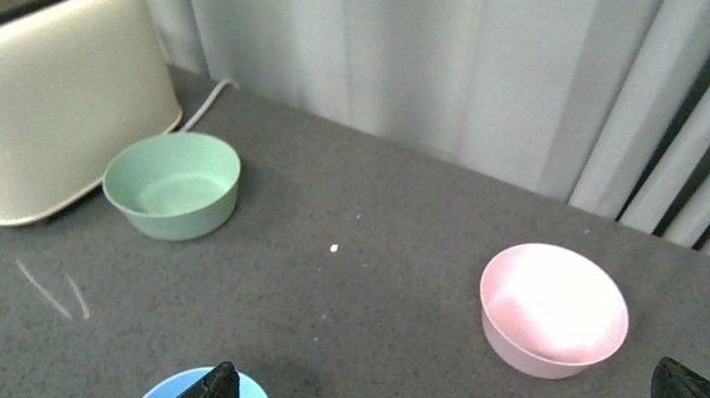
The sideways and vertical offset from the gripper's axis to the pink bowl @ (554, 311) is 12.7 cm right and 19.3 cm down.
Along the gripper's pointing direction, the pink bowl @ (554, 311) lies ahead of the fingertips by 28.9 cm.
